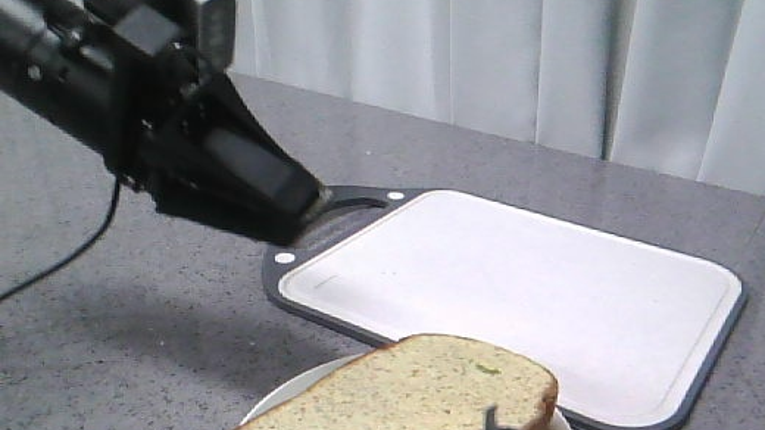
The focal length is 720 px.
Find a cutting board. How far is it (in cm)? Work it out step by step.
Location: (628, 318)
Endpoints: (300, 250), (710, 364)
Span in pixels = √((710 - 300)² + (364 - 250)²) = 426 px
True span ≈ 32.5 cm
Depth = focal length · true span / span in pixels = 720 · 32.5 / 426 = 54.9 cm
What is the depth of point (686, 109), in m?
0.75
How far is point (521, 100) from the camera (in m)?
0.83
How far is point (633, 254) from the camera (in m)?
0.60
